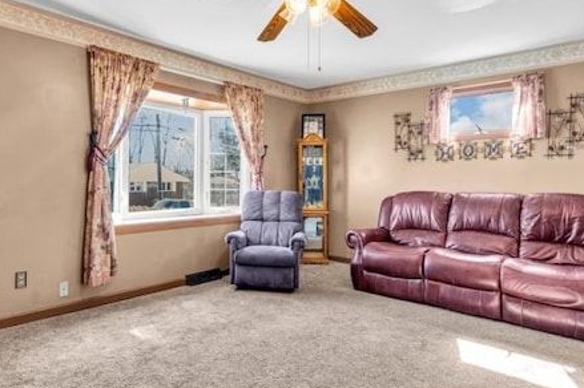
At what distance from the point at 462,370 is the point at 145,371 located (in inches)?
79.7

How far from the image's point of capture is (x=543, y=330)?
3505 mm

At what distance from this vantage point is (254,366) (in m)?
2.68

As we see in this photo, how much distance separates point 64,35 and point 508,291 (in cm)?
450

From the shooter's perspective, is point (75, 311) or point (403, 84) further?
point (403, 84)

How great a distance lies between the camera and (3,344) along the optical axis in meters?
2.83

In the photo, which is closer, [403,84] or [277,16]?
[277,16]

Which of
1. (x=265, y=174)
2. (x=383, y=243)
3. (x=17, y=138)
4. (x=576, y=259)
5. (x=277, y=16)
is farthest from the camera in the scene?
(x=265, y=174)

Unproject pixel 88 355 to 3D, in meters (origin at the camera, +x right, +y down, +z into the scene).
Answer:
(-1.40, 1.11, 2.72)

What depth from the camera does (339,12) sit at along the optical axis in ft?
8.51

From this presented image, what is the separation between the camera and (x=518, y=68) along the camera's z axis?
470cm

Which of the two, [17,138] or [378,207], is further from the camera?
[378,207]

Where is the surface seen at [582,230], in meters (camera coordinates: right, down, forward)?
(2.64, 0.33, 3.96)

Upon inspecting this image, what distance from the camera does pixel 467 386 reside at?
2.54 m

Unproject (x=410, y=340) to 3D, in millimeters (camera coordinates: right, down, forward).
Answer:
(888, 1114, 3215)

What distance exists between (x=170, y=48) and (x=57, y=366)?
3.21 meters

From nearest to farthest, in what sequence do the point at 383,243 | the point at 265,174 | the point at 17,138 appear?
the point at 17,138
the point at 383,243
the point at 265,174

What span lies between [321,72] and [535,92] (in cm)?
243

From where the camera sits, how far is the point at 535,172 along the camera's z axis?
4.68m

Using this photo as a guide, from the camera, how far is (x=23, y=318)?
3.25 metres

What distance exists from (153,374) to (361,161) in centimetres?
421

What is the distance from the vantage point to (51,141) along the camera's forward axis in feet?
11.2

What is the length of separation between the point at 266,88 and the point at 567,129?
3.56 metres
